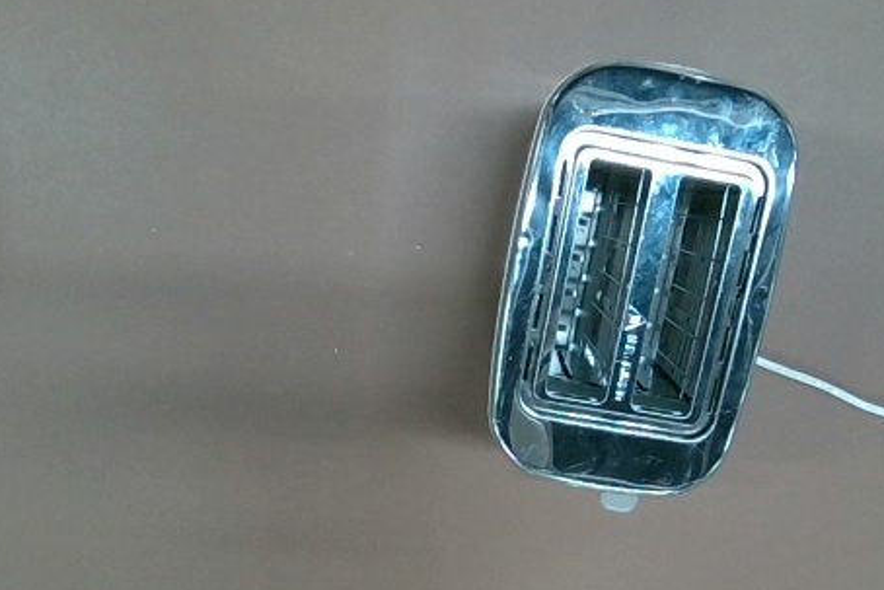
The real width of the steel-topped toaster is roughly 155 mm.
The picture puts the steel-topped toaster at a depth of 447 mm.
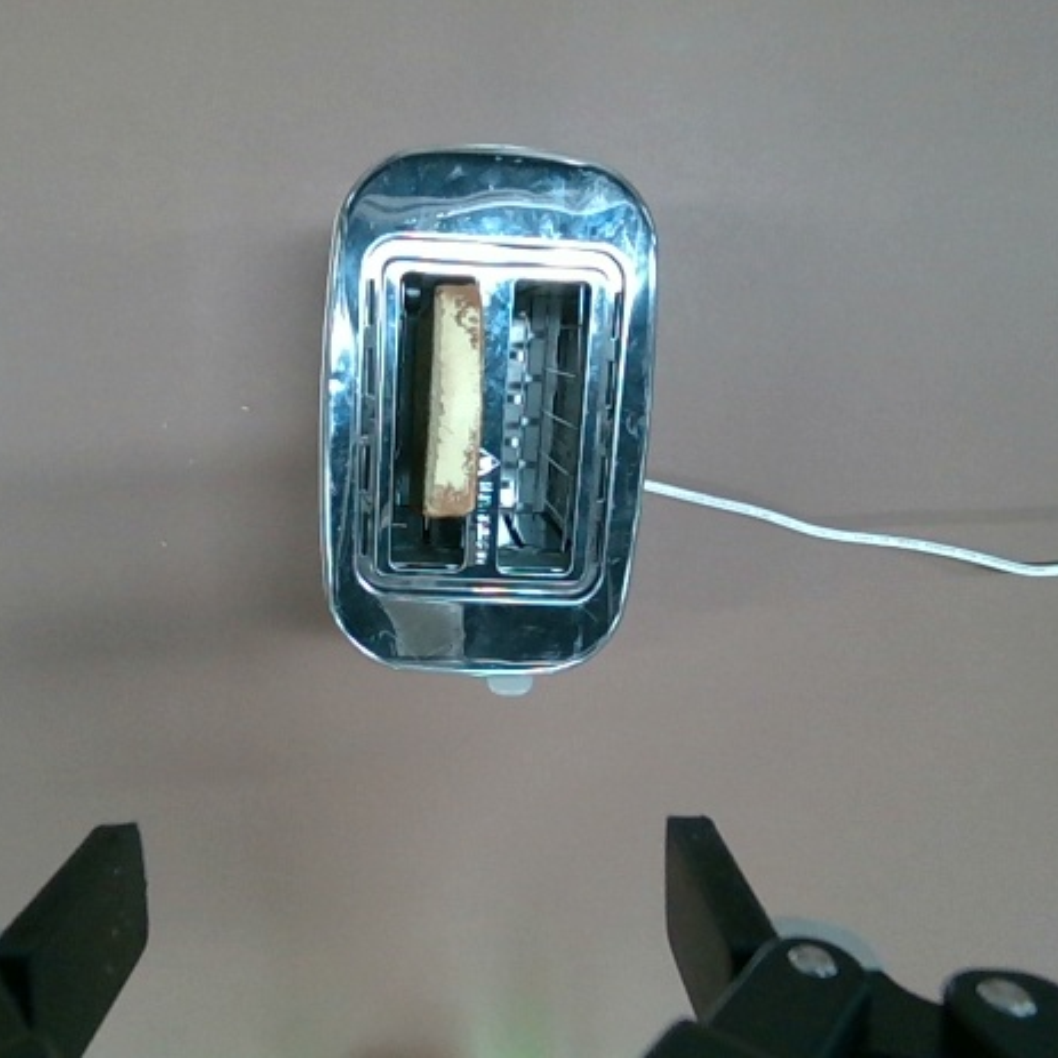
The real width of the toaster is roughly 155 mm.
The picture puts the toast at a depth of 388 mm.
